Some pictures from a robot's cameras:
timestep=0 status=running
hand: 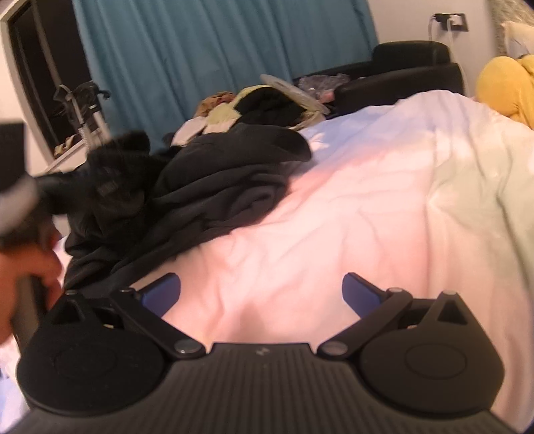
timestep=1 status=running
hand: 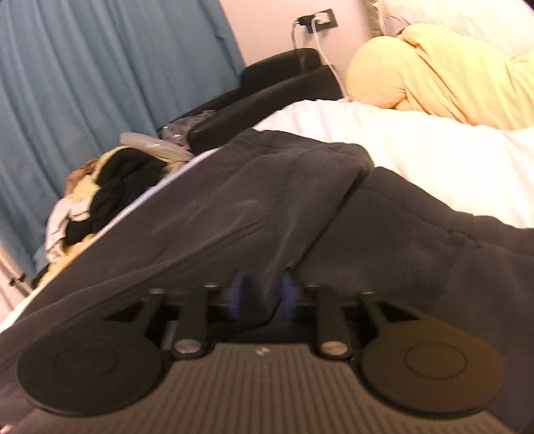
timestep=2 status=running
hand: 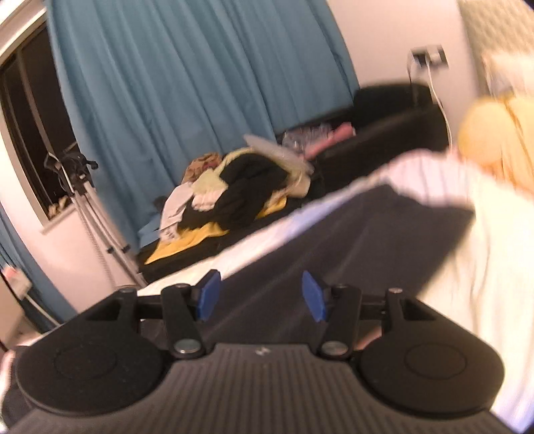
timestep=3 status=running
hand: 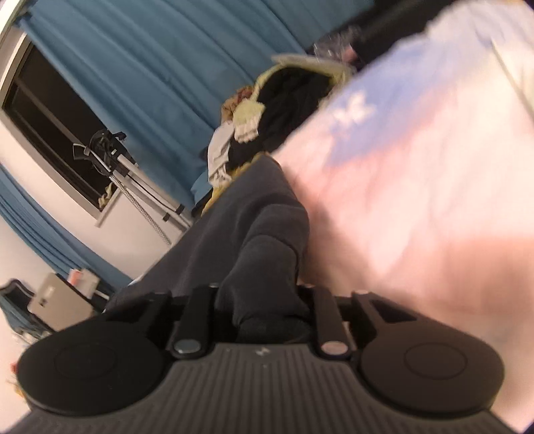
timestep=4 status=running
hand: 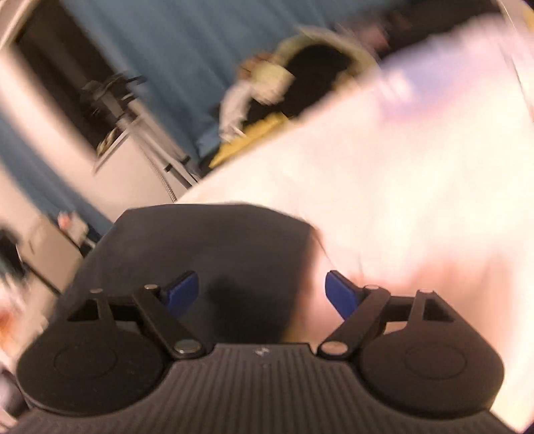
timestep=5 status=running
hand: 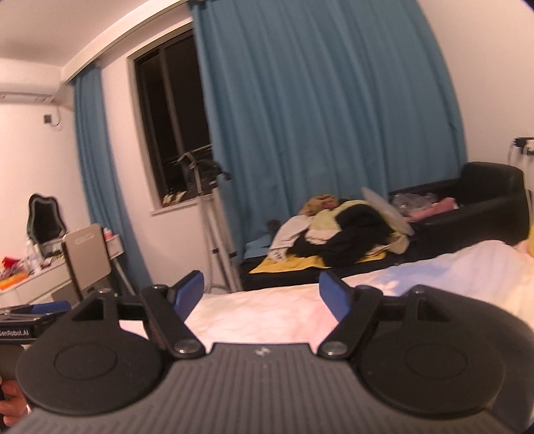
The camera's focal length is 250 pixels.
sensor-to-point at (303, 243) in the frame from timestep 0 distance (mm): 256
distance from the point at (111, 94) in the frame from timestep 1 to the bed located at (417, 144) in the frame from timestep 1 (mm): 1341
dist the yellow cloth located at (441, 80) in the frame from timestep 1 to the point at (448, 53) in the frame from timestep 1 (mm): 71
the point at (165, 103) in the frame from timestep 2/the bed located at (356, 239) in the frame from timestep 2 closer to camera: bed located at (356, 239) in the frame from timestep 2
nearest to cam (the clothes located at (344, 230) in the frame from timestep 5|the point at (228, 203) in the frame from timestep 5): clothes located at (344, 230) in the frame from timestep 5
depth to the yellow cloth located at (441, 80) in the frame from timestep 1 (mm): 326
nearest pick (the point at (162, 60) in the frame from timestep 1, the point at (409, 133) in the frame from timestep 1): point at (409, 133) in the frame from timestep 1
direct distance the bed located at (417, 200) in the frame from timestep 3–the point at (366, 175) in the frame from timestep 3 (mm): 60
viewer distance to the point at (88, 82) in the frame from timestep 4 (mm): 1191
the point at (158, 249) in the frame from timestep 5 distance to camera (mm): 1991
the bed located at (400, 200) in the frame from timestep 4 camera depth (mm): 210
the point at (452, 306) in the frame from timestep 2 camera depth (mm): 222
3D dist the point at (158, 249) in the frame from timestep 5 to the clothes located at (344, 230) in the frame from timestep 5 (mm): 1555
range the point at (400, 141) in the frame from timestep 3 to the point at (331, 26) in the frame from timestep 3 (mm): 1362
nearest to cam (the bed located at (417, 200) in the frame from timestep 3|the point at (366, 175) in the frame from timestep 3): bed located at (417, 200) in the frame from timestep 3
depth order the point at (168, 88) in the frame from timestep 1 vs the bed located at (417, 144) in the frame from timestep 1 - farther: point at (168, 88) in the frame from timestep 1
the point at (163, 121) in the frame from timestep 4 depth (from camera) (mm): 1118
